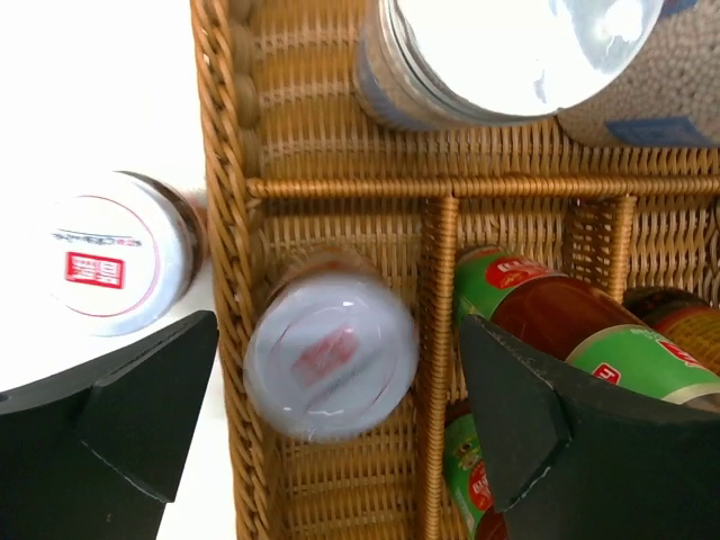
Find the depth of the spot at pixel (x=673, y=384). Answer in centimeters.

approx. 10.7 centimeters

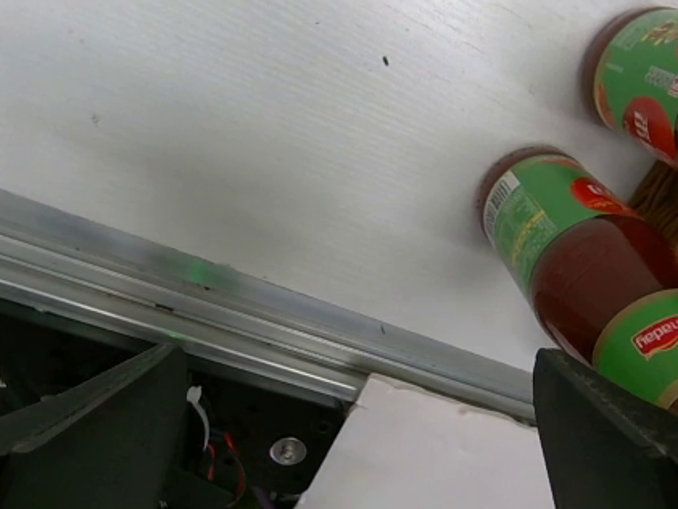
Find the depth of the spot at pixel (x=628, y=409). Answer in centimeters.

approx. 9.7 centimeters

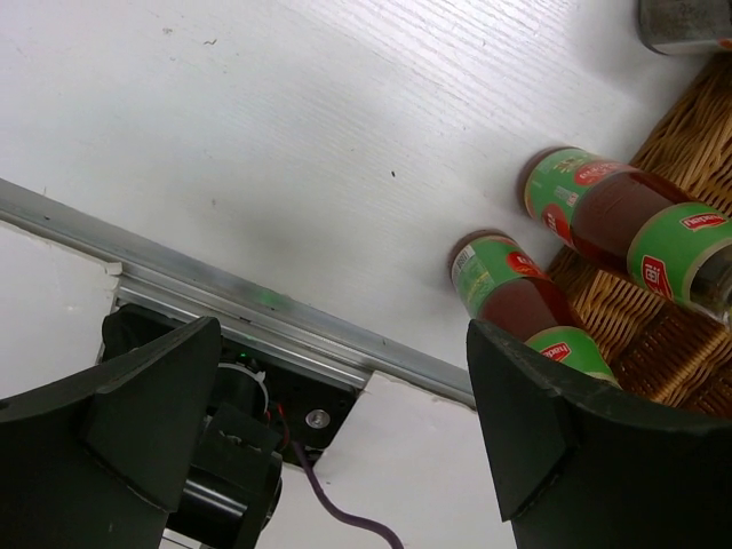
Find the depth of the spot at pixel (x=411, y=229). Answer in centimeters.

approx. 31.9 centimeters

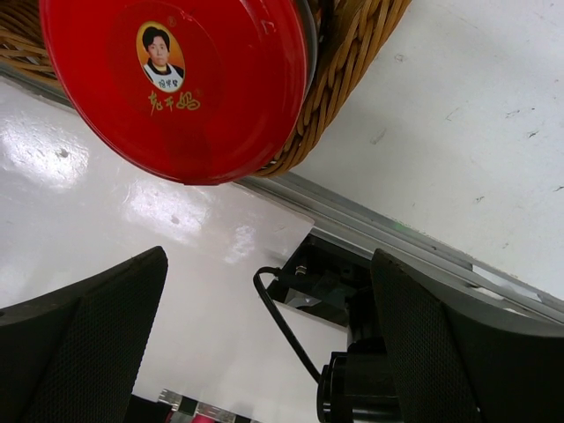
Find the depth of the spot at pixel (x=478, y=315). Answer in centimeters.

approx. 7.7 centimeters

